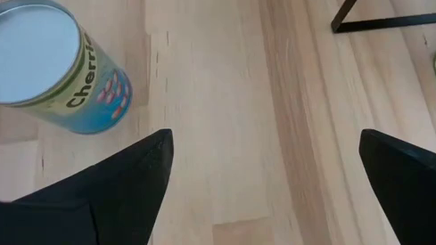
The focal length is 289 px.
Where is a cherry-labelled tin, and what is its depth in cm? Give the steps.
Pixel: (38, 61)
Edges: (31, 109), (66, 10)
Apparent span = √((66 − 31)² + (109 − 10)²) = 105 px
True span ≈ 6.1 cm
Depth = focal length × true span ÷ apparent span = 289 × 6.1 ÷ 105 = 16.8 cm
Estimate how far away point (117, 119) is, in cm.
24.2
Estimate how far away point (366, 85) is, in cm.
27.3
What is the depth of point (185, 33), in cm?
27.9
